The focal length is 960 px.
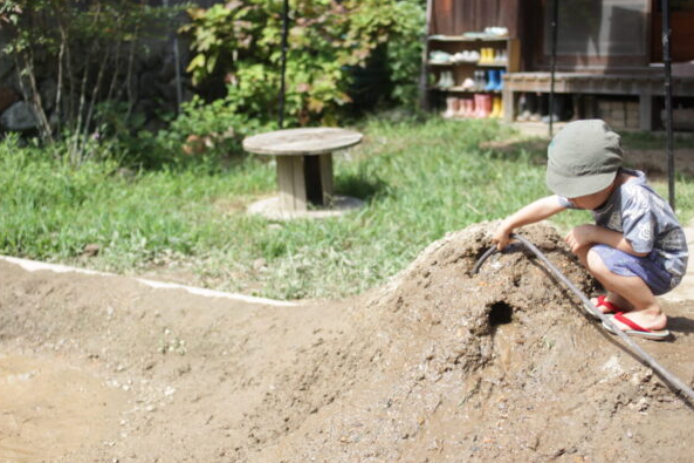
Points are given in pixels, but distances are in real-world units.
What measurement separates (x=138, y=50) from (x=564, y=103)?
206 inches

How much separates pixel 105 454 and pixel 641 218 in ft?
8.13

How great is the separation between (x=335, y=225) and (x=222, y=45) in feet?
14.0

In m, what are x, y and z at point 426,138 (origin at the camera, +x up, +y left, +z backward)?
(1.03, -0.89, -10.73)

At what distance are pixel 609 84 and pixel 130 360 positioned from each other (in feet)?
24.7

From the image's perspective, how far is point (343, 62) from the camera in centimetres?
1094

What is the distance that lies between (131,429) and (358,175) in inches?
183

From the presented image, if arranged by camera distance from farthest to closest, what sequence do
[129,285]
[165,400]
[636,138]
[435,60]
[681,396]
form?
[435,60]
[636,138]
[129,285]
[165,400]
[681,396]

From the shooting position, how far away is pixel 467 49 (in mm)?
12684

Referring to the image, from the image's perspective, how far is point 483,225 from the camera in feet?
13.2

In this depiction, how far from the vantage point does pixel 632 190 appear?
3.71m

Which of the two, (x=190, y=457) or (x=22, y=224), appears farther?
(x=22, y=224)

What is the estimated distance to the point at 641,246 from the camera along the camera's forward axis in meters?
3.65

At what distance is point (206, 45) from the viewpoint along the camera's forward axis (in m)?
10.3

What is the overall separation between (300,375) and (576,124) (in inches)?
64.6

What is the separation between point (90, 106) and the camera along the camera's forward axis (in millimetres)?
9236

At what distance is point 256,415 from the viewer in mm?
4241

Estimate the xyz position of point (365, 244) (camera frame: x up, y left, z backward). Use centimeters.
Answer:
(-9, -13, -656)

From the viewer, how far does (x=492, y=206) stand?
721cm

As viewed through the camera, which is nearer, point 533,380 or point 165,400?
point 533,380

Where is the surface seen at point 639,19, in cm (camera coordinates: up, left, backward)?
(250, -346, -1133)

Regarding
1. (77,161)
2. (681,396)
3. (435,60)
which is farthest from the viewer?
(435,60)

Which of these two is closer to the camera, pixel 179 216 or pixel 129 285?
pixel 129 285
